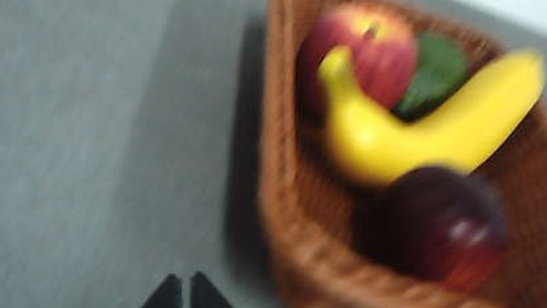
1. Ignoring horizontal offset, is the banana seen at (428,131) down or up from the basket seen at (377,298) in the frame?
up
2. Considering only horizontal position, should the banana seen at (428,131) be moved right or left to be centred in the frame?
left
3. Okay, so there's the basket seen at (377,298). Is the banana seen at (428,131) closer to the camera than that, or farther?
farther
4. Along the horizontal axis, is the gripper to the left of the basket seen at (377,298)?
Yes
